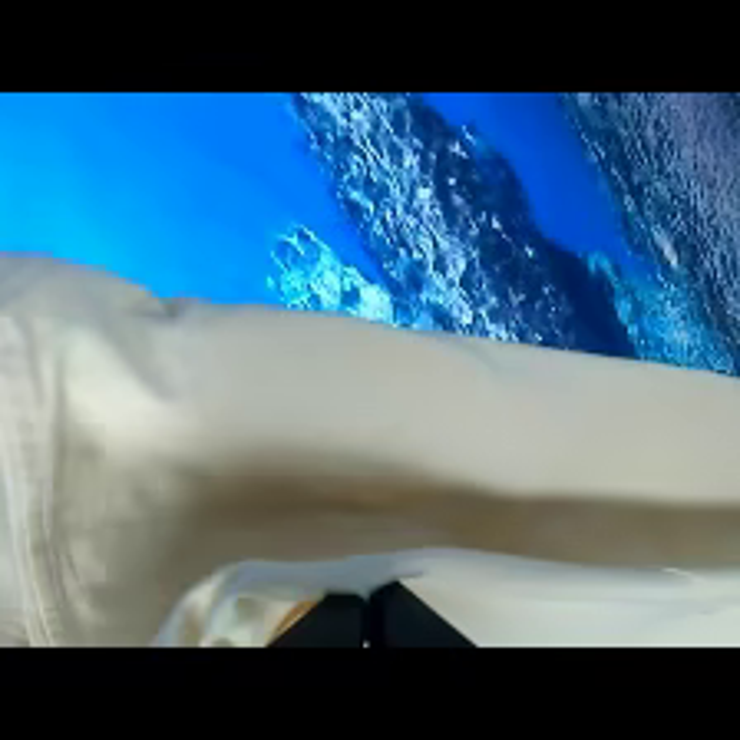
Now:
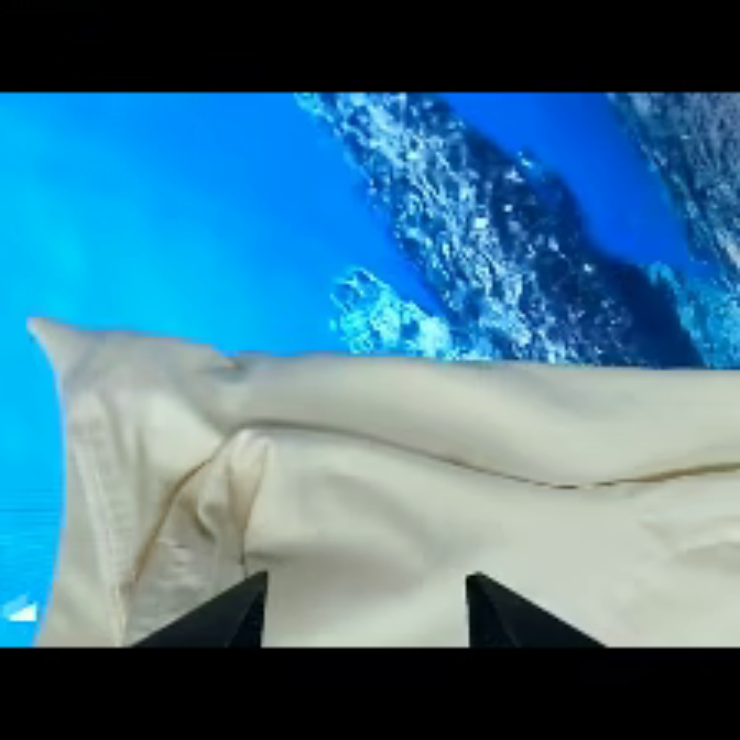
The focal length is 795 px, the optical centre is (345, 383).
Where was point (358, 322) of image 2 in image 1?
[297, 282]
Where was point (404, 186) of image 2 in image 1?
[348, 146]
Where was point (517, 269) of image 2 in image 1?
[460, 245]
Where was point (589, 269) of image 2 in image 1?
[530, 252]
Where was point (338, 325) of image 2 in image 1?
[277, 283]
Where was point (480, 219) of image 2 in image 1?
[424, 189]
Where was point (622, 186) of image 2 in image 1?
[563, 173]
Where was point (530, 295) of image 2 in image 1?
[473, 273]
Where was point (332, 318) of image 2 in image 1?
[270, 275]
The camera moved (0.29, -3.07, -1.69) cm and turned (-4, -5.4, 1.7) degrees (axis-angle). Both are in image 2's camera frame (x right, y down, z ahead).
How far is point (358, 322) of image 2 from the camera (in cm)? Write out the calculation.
In image 1: (297, 282)
Lens distortion: small
With the camera's turn undone = (297, 282) rotated by (4, 5.4, -1.7) degrees = (368, 226)
Disparity in y = 226 − 322 = -96 px
Pixels from centre = 226 − 383 = -157 px
Depth = (focal length × move down − pixels from centre × move ahead) ÷ disparity = (795 × (-3.07) − (-157) × (-1.69)) ÷ (-96) = (-2440.65 − 265.33) ÷ (-96) = -2705.98 ÷ (-96) = 28.2 cm
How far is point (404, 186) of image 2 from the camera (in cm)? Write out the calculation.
In image 1: (348, 146)
Lens distortion: small
With the camera's turn undone = (348, 146) rotated by (4, 5.4, -1.7) degrees = (416, 82)
Disparity in y = 82 − 186 = -104 px
Pixels from centre = 82 − 383 = -301 px
Depth = (focal length × move down − pixels from centre × move ahead) ÷ disparity = (795 × (-3.07) − (-301) × (-1.69)) ÷ (-104) = (-2440.65 − 508.69) ÷ (-104) = -2949.34 ÷ (-104) = 28.4 cm
